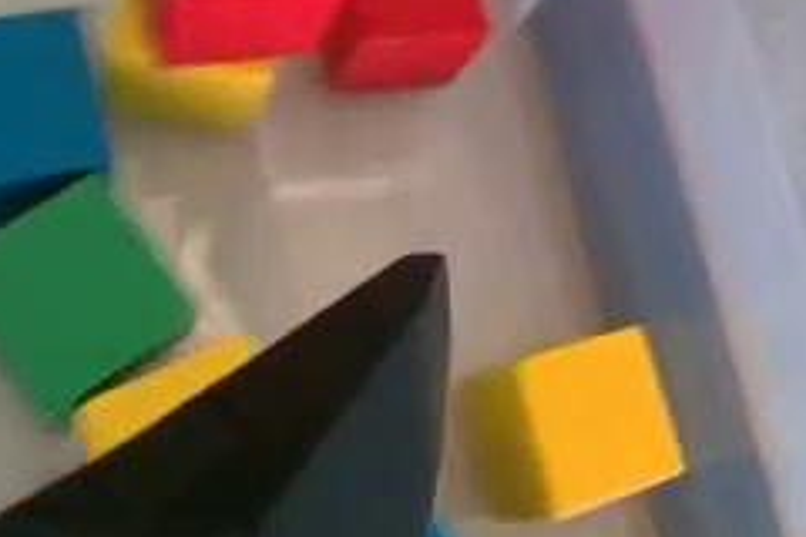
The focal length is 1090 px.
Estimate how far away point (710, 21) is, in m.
0.208
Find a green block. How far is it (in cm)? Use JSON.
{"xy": [75, 303], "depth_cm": 17.4}
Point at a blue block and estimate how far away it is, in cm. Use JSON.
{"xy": [1, 72], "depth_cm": 18.4}
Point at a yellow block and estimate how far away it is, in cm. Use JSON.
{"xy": [565, 414], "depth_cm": 20.5}
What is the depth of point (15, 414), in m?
0.199
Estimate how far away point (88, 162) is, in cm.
18.4
